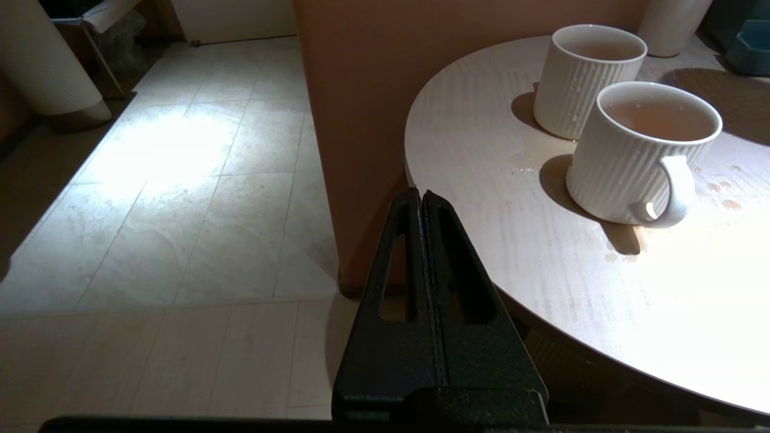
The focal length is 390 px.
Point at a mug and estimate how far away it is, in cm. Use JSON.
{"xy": [643, 153], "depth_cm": 28.7}
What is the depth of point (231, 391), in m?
1.026
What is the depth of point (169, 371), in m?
1.073
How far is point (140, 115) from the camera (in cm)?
197.7
